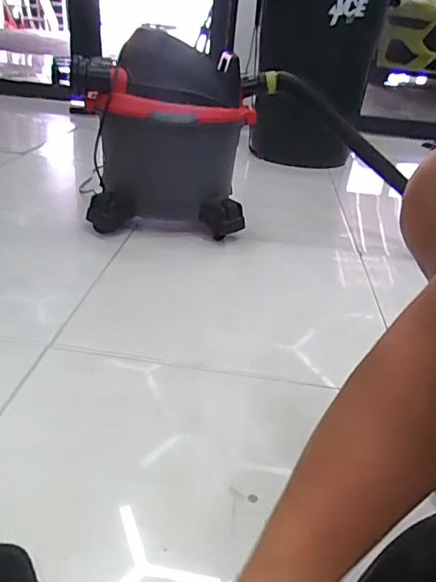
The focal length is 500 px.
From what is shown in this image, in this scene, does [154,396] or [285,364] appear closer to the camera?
[154,396]

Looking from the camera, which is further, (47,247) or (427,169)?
(47,247)

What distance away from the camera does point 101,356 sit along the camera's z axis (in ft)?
2.699

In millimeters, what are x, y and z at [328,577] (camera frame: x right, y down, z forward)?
(69, 179, 316)

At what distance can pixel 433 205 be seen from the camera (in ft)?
1.540

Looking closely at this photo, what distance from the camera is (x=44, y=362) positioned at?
779 mm

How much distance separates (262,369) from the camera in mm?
851

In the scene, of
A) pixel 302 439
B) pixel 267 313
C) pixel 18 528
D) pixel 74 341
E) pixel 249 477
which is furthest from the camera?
pixel 267 313

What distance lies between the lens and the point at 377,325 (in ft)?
3.384

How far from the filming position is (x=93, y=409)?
715 millimetres

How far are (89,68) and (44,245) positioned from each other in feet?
1.409

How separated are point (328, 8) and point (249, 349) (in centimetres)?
141.9

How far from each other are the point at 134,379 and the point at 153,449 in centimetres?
13.8

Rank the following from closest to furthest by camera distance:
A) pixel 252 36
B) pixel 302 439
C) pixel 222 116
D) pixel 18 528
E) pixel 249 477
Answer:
pixel 18 528 → pixel 249 477 → pixel 302 439 → pixel 222 116 → pixel 252 36

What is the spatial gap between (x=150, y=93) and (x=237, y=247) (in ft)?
1.719

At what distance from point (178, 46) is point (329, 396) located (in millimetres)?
1017

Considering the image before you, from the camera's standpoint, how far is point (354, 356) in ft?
3.029

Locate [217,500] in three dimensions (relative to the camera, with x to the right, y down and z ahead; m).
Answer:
(-0.001, 0.251, 0.603)

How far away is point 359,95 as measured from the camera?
95.36 inches

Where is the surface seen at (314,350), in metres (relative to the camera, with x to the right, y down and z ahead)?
(0.179, 0.110, 0.938)

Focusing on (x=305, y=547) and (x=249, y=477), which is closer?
(x=305, y=547)

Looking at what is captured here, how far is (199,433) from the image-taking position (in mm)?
708

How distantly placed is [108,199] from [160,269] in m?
0.260
